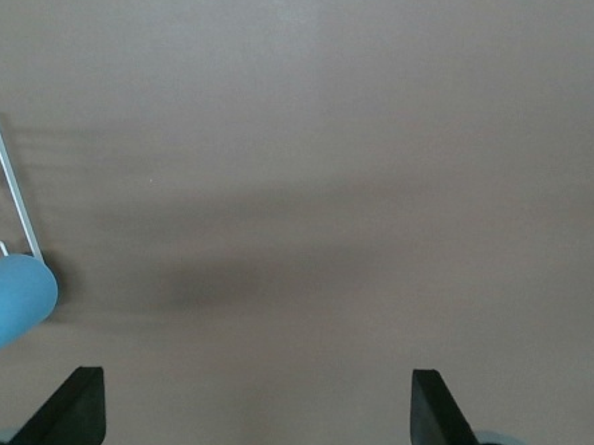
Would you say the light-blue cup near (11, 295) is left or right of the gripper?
left

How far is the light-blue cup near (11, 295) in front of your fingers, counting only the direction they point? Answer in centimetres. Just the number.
32.0

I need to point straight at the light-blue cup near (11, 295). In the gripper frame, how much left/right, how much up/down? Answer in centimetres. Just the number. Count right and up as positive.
(-25.9, -7.5)

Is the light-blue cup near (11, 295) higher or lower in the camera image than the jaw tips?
higher

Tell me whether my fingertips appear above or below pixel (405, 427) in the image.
above

